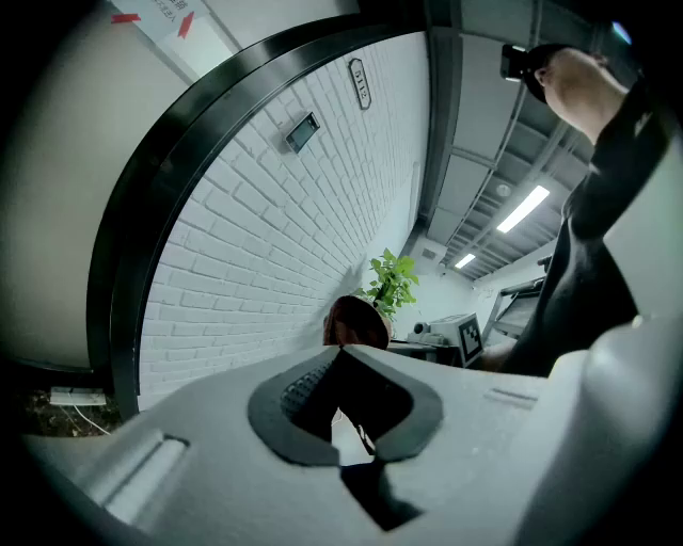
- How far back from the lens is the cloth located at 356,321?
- Roughly 0.174m from the viewpoint.
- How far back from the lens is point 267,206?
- Roughly 0.508m from the viewpoint.
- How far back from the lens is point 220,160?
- Roughly 0.312m from the viewpoint.
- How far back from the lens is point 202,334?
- Roughly 0.475m from the viewpoint.
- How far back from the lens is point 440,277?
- Roughly 4.810m from the viewpoint.
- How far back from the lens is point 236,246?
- Roughly 0.478m from the viewpoint.
